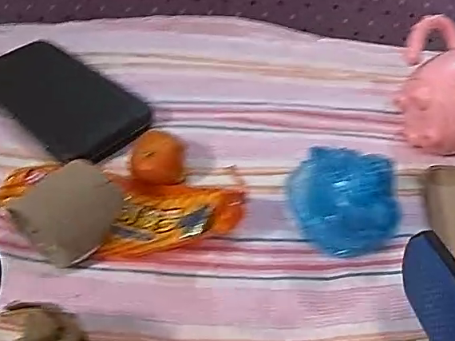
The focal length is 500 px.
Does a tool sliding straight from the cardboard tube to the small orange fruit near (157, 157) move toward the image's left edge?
No
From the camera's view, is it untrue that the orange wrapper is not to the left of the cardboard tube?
No
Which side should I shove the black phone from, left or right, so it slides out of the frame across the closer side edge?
Right
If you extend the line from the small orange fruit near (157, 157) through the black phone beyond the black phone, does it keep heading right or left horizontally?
Left
